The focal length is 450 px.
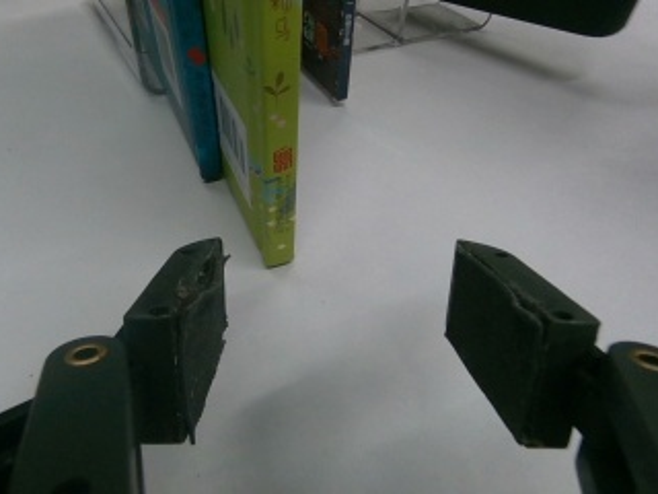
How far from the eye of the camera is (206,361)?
8.6 cm

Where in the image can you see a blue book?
(188, 83)

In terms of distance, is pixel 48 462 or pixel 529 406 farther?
pixel 529 406

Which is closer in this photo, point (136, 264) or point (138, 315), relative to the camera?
point (138, 315)

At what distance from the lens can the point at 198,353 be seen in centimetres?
8.0

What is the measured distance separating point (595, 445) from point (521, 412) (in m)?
0.011

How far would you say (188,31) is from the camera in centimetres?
17.4

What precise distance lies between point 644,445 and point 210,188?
20.2 cm

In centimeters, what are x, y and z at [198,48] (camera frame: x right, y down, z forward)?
(-5.4, -8.2, 18.0)

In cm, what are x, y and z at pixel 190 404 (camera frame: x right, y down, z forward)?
(-2.4, 2.7, 7.5)

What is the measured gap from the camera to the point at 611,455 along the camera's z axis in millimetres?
69

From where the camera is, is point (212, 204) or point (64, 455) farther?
point (212, 204)

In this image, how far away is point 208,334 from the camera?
0.088m

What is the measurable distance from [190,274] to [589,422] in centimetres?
7.2

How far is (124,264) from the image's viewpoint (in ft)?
0.575

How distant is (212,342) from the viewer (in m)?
0.090

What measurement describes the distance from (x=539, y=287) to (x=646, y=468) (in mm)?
34

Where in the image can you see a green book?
(260, 114)

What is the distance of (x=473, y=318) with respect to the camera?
0.096 metres
